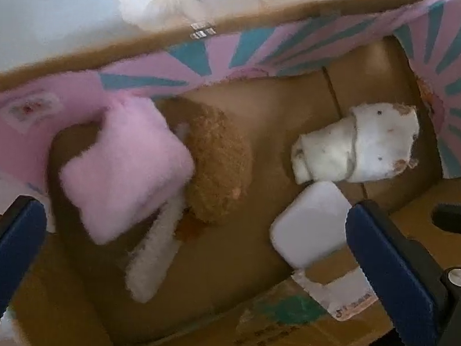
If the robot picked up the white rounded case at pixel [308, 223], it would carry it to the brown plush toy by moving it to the left in the frame.
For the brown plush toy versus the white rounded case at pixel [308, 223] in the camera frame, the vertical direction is up.
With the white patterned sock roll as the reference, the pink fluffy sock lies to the left in the picture.
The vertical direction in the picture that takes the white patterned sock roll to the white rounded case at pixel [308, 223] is down.
